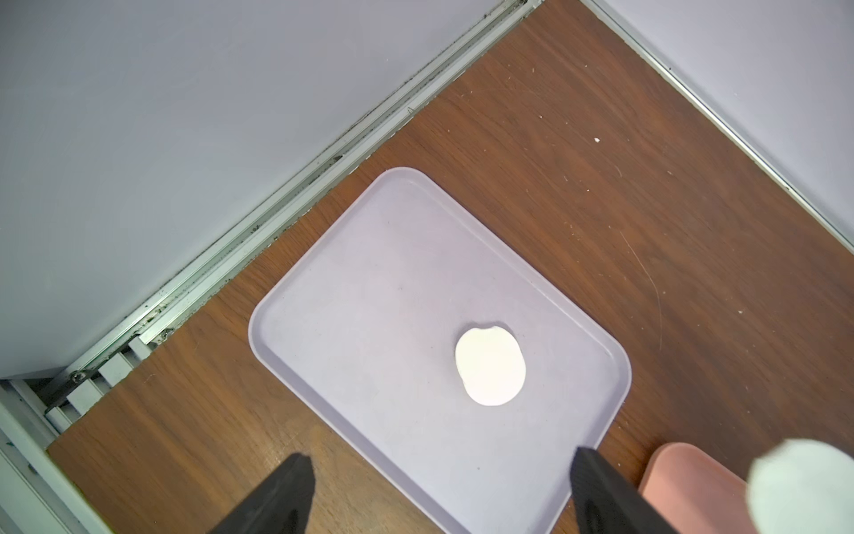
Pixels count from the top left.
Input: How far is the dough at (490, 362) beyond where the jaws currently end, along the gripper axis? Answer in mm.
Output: 162 mm.
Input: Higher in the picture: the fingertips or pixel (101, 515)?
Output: The fingertips.
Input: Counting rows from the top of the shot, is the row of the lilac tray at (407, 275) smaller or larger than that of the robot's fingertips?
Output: Smaller.
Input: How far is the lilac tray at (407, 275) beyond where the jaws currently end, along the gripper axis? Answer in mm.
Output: 210 mm.
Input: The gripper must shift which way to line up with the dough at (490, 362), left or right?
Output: Right.
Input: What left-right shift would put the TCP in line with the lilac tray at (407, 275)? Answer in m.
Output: Left 0.019 m.
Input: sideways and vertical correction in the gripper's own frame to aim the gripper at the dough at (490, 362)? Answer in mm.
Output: Right 61 mm, then down 103 mm.
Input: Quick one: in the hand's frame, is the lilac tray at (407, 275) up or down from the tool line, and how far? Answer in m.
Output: Down 0.040 m.
